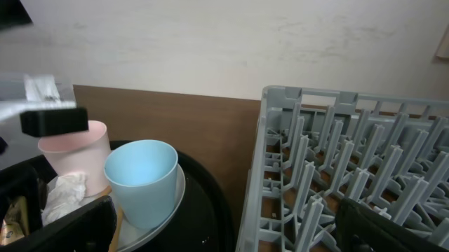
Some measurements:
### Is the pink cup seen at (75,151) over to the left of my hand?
yes

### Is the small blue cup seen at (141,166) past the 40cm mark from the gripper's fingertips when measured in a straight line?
no

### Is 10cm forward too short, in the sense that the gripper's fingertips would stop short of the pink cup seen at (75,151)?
yes

